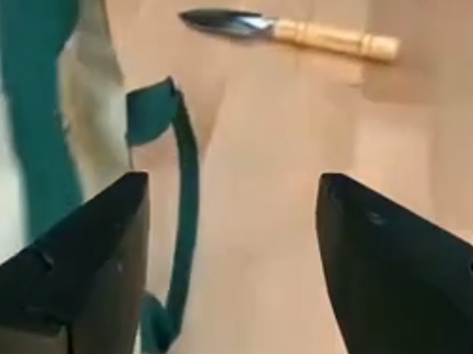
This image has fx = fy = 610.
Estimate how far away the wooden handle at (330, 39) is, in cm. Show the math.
True size ≈ 9.3 cm
Opposite edges: (273, 29), (397, 51)
Apparent size = √((397 - 273)² + (51 - 29)²) = 126 px
Distance = focal length × true size / apparent size = 610 × 9.3 / 126 = 45.0 cm
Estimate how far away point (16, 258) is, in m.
0.071
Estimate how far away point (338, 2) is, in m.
0.516
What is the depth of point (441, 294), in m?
0.065
